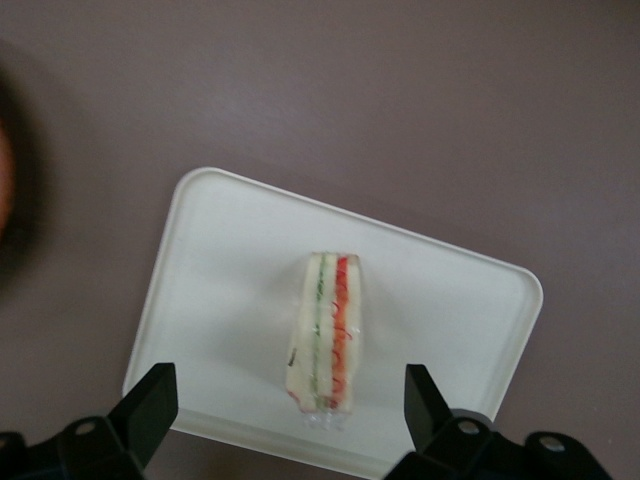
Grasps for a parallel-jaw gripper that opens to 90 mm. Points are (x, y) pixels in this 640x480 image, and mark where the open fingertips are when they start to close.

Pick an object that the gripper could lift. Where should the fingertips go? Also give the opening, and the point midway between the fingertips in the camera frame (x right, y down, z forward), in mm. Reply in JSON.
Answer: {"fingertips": [[280, 349], [370, 385]], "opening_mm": 83, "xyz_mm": [3, 102, 323]}

